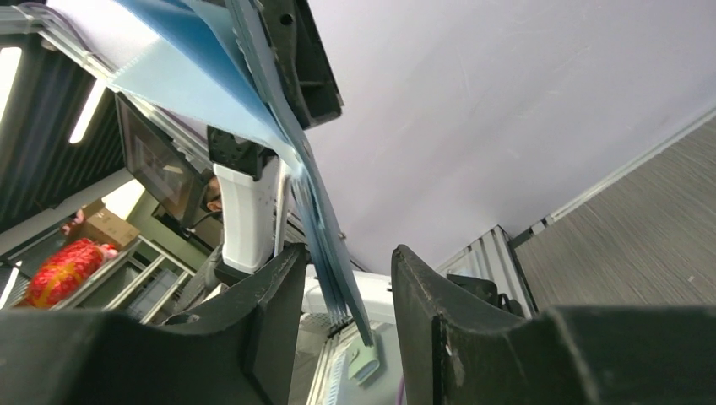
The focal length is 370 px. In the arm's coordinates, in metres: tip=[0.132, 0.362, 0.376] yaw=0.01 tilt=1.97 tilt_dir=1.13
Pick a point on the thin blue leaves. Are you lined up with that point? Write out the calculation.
Thin blue leaves: at (296, 169)
Where the gripper would land if it went straight down: below the image
Gap right in the image ≈ 0.013 m
Gap up in the image ≈ -0.006 m, ignoring height (the point only appears above the landing spot because of the viewpoint)
Image right, in the arm's axes = (cos(yaw), sin(yaw)) = (cos(0.01), sin(0.01)) = (1.000, 0.010)
Image up, in the arm's axes = (-sin(yaw), cos(yaw)) = (-0.010, 1.000)
Move = gap right × image right + gap up × image up = 0.013 × (1.000, 0.010) + (-0.006) × (-0.010, 1.000) = (0.013, -0.006) m
Goal = tip + move = (0.132, 0.362) + (0.013, -0.006) = (0.145, 0.356) m
Distance to move = √(0.013² + (-0.006)²) = 0.014 m
Lined up (within 0.02 m)? 0.014 < 0.02, so yes
